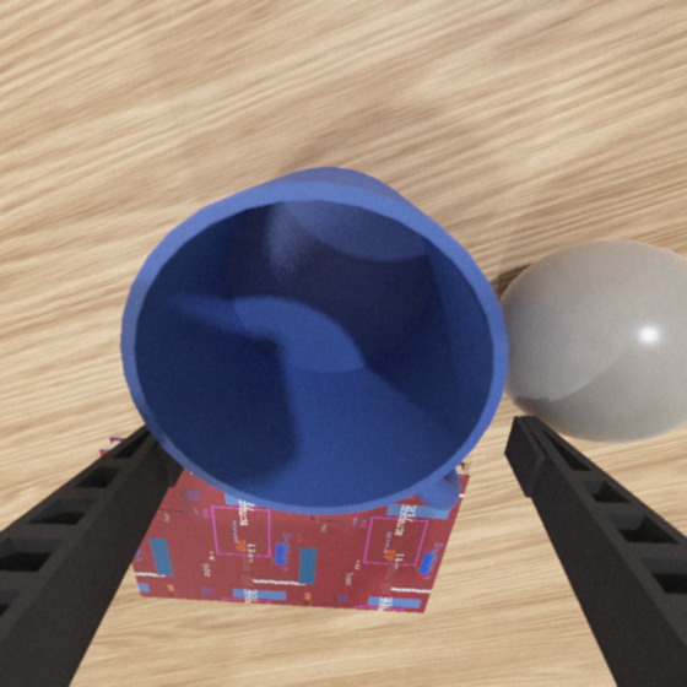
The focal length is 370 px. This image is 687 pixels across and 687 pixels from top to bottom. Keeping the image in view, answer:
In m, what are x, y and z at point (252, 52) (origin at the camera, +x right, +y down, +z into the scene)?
(-0.029, -0.092, 0.117)

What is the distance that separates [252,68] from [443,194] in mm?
76

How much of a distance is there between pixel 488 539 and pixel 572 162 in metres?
0.20

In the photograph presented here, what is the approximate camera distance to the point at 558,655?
11.30 inches

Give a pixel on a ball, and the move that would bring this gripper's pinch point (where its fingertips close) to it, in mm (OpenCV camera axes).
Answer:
(600, 341), offset (65, -29, -26)

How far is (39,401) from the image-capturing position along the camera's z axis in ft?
0.59

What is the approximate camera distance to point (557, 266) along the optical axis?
111mm

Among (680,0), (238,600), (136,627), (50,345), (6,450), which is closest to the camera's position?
(680,0)

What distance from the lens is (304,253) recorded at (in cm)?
14.2

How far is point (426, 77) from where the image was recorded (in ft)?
0.39

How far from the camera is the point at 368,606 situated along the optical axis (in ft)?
0.79

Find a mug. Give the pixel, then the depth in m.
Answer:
(315,346), 0.160 m

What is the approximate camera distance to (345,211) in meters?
0.14

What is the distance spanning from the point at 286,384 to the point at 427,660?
0.29m

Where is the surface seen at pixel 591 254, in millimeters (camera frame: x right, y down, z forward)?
(72, -26, 107)

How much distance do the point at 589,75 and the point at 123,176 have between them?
0.16 metres

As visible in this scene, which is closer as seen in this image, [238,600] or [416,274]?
[416,274]

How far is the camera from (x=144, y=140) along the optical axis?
0.13 m

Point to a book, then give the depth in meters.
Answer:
(292, 551), 0.216 meters

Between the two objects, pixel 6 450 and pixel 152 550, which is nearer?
pixel 6 450
